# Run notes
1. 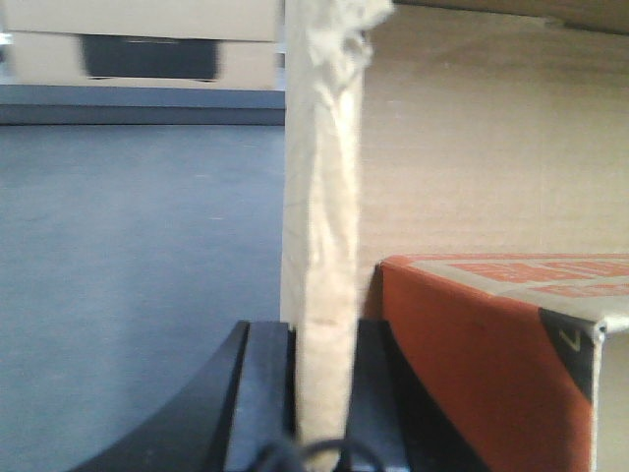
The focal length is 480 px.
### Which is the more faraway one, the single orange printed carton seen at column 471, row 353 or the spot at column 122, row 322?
The spot at column 122, row 322

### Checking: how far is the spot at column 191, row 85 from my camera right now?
872 millimeters

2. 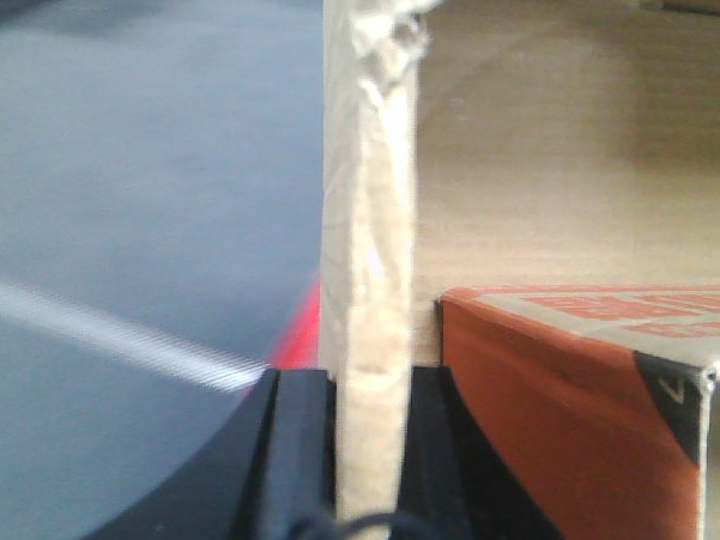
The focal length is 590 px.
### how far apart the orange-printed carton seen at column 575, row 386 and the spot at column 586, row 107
182 millimeters

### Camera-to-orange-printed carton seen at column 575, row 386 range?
134 millimeters

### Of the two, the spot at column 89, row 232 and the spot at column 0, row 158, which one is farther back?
The spot at column 0, row 158

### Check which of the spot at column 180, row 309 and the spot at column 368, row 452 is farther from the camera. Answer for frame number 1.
The spot at column 180, row 309

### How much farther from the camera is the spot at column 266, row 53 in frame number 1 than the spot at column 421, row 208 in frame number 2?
606 millimeters

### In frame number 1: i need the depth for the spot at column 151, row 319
539 millimeters

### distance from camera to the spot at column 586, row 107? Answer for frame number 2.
275 millimeters

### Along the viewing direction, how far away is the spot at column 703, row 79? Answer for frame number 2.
298 millimeters

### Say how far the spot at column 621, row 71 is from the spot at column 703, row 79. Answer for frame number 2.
51 millimeters

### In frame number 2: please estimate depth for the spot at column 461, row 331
204 millimeters

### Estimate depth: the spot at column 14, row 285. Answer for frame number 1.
554 millimeters

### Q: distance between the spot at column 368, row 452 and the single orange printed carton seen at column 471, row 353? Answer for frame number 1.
73 millimeters

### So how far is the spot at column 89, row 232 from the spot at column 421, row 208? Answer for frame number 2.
531 millimeters

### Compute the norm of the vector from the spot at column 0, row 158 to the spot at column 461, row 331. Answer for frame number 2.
797 millimeters

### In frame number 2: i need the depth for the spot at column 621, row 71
282 millimeters

